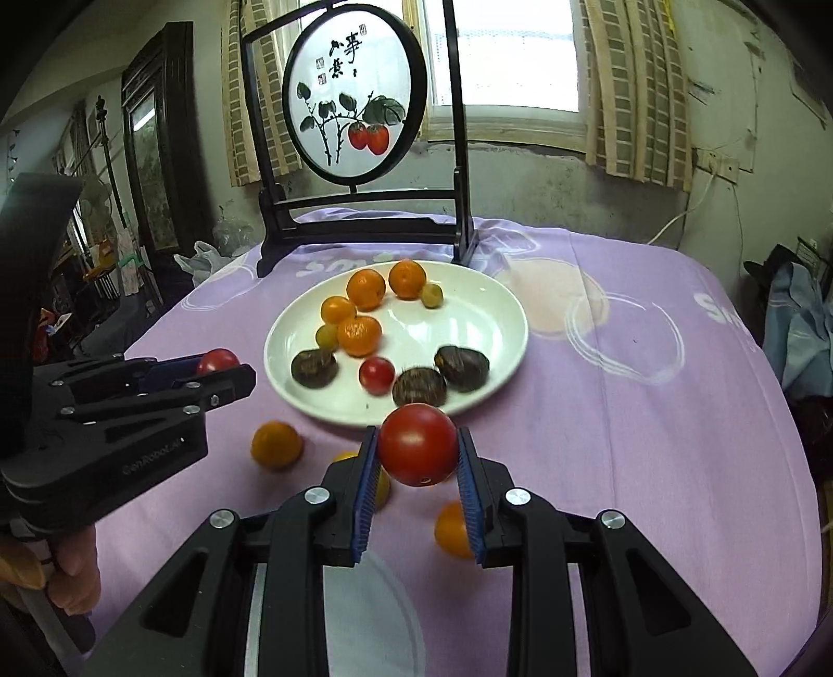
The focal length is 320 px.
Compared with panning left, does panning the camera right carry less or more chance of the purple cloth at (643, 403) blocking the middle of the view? More
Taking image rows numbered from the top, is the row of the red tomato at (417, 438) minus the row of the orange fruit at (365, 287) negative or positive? Positive
